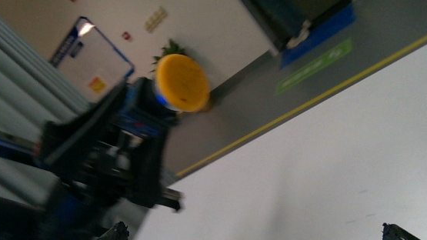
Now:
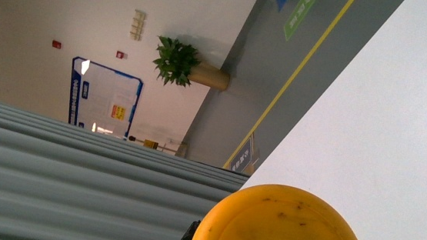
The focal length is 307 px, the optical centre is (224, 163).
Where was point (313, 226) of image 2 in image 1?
moved
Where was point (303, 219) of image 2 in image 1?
moved
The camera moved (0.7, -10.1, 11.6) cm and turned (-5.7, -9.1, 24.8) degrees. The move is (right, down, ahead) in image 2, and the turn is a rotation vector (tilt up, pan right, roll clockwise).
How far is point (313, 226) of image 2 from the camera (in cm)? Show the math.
Same point in image 1: it moved, so can't triangulate
Estimated depth ≈ 6.8 cm
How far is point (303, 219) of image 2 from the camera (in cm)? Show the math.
Same point in image 1: it moved, so can't triangulate
Estimated depth ≈ 6.8 cm
